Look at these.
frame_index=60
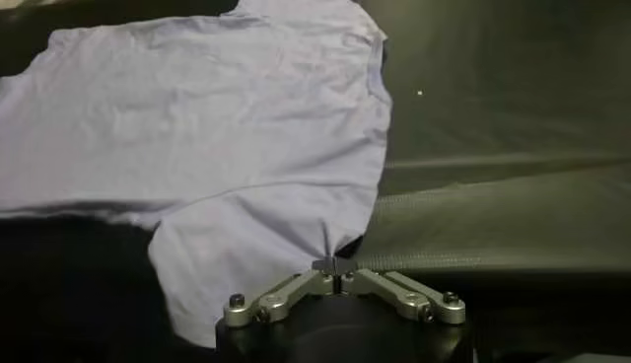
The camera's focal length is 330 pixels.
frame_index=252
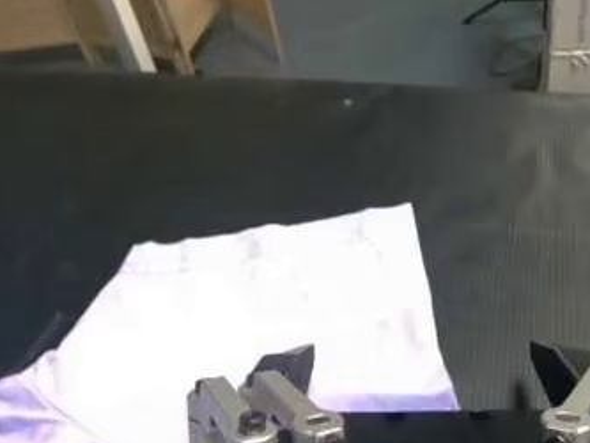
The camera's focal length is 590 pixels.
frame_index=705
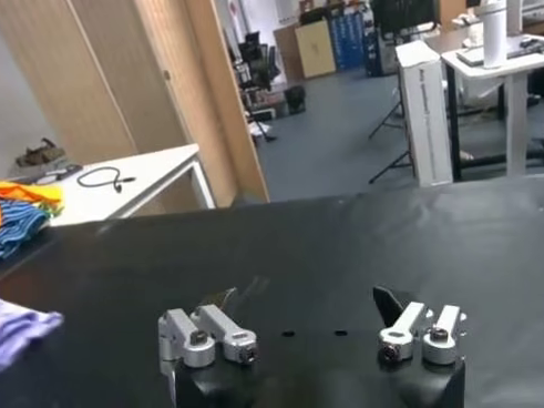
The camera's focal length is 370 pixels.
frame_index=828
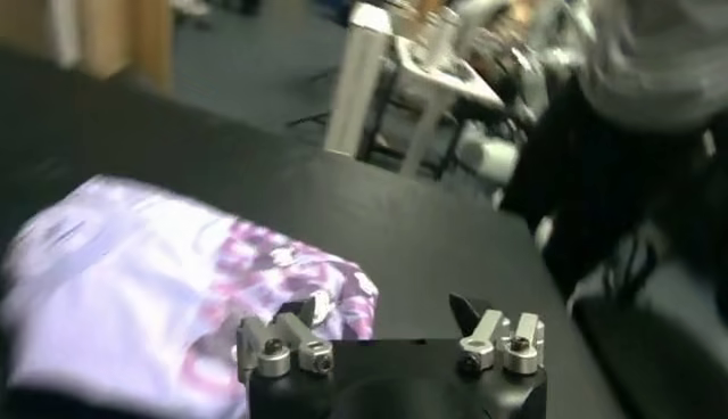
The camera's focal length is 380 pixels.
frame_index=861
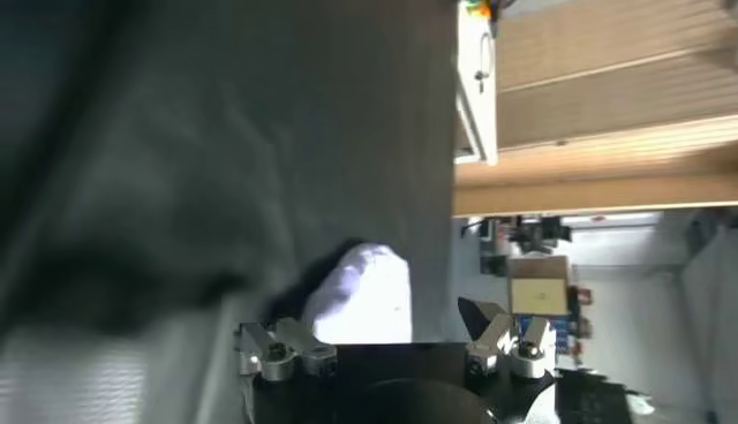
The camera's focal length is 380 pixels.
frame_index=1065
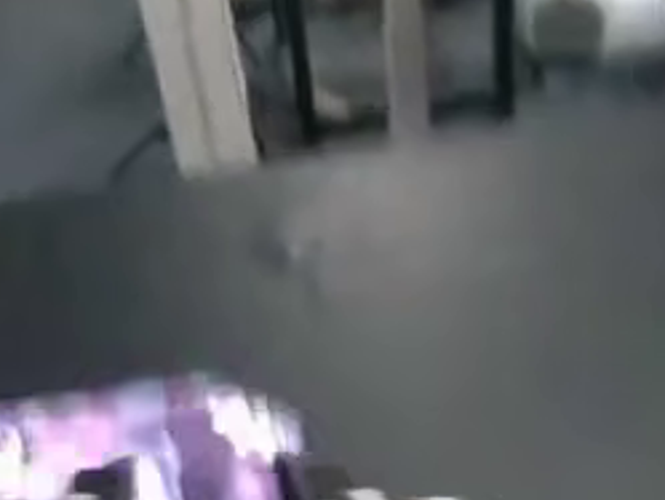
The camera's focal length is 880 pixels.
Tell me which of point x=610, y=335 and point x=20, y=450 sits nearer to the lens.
point x=20, y=450
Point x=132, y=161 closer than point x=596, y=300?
no
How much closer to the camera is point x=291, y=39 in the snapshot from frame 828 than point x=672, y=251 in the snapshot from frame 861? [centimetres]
222.6 centimetres
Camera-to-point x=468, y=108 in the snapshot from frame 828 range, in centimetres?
225.1 centimetres
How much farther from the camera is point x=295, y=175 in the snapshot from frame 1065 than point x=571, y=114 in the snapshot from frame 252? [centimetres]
14.0 centimetres
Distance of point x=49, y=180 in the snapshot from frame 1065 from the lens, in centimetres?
253.8 centimetres
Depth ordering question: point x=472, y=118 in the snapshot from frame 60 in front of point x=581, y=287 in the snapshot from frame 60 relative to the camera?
no
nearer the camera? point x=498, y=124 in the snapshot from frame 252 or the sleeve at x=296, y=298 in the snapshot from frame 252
the sleeve at x=296, y=298 in the snapshot from frame 252
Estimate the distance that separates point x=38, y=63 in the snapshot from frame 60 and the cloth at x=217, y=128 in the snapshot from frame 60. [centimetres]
39.0 centimetres
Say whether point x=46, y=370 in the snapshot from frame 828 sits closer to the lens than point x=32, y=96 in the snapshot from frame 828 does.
yes
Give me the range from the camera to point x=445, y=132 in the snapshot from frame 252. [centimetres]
35.6 centimetres
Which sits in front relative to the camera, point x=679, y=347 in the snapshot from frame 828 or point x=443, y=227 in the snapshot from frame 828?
point x=443, y=227 in the snapshot from frame 828
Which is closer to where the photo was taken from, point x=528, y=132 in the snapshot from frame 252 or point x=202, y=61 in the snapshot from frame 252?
point x=528, y=132 in the snapshot from frame 252
